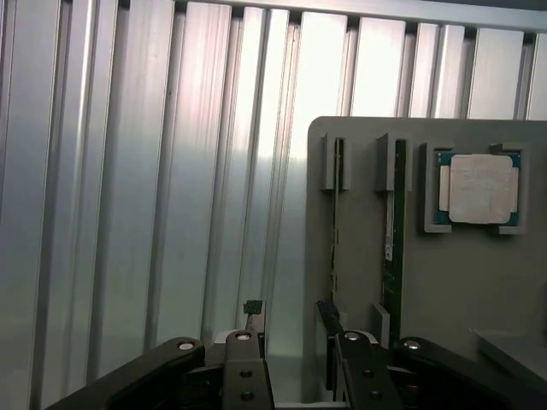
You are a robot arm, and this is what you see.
**Question:** What's the distance from my viewpoint to the point at column 121, row 213 in centimeters? Round it. Just the number.
**Answer:** 23

**Question:** For this image, determine the depth of the point at column 95, row 214. Use centimeters. Round it. Just the number.
**Answer:** 23

**Question:** Estimate how far from the lens the point at column 214, row 204 is. Use centimeters. Round it. Just the number.
**Answer:** 23

**Question:** What distance is the point at column 276, row 137 from the camera at in centimeters? Round it. Just the number.
**Answer:** 23

**Question:** What's the camera depth reading for the point at column 357, row 276 in centimeters? Round it. Just the number.
**Answer:** 22

**Question:** Range to the point at column 507, row 284 in centimeters? Round it. Just the number.
**Answer:** 22

**Question:** Length of the straight line joining the point at column 357, row 276 and the point at column 276, row 137 in centimeters? Round it. Just the number.
**Answer:** 11

